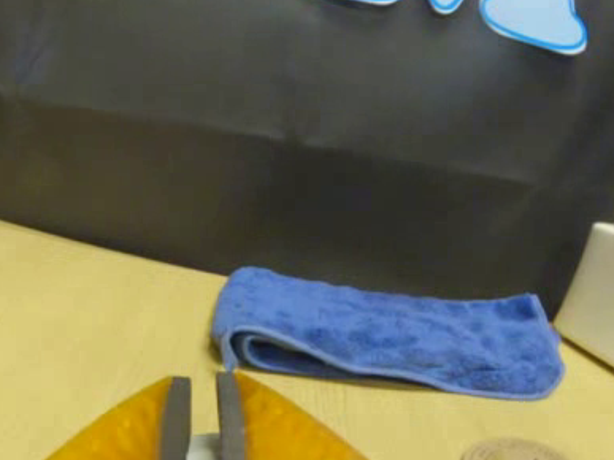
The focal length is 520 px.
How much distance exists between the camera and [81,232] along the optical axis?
64.2 cm

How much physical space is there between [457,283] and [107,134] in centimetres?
51.6

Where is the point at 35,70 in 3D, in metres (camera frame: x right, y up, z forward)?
(-0.340, 0.225, 0.555)

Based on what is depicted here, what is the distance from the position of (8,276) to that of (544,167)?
69.2cm

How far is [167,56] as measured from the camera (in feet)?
1.89

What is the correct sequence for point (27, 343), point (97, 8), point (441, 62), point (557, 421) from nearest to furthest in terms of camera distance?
point (27, 343) → point (557, 421) → point (97, 8) → point (441, 62)

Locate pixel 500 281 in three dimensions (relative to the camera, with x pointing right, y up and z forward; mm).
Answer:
(277, -89, 693)

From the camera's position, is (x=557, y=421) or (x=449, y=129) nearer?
(x=557, y=421)

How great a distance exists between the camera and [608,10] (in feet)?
2.00

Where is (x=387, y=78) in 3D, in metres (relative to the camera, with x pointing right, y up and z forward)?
(0.107, 0.210, 0.615)

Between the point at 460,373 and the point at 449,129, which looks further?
the point at 449,129

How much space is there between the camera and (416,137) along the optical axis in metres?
0.63

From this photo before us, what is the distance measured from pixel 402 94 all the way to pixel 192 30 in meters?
0.28

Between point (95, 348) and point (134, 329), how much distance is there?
61mm

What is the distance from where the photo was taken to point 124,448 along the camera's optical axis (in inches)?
4.00

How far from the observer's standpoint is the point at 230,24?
22.77 inches

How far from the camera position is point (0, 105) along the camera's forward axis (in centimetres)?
56.3

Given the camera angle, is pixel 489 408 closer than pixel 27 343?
No

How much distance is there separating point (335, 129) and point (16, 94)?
413mm

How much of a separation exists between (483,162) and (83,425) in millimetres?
573

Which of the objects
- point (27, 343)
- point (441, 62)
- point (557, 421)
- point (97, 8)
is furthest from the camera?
point (441, 62)

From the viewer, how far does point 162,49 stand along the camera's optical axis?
22.55 inches

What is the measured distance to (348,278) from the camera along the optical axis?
2.218 ft
